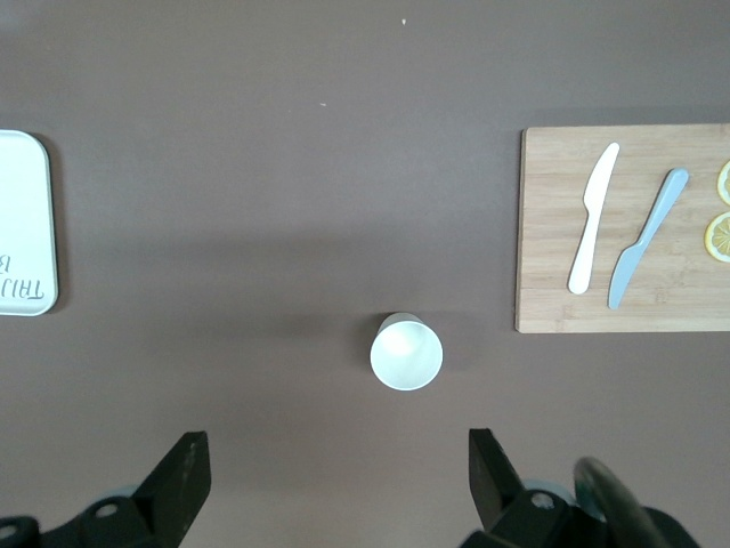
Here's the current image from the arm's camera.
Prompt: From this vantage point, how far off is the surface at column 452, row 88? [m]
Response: 0.501 m

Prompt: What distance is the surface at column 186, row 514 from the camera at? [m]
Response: 0.130 m

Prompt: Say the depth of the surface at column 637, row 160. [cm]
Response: 49.6 cm

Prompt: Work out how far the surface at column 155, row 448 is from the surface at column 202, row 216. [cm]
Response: 31.3 cm

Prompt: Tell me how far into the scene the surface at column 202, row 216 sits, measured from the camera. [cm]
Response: 52.9 cm

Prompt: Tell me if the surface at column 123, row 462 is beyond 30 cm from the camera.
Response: Yes

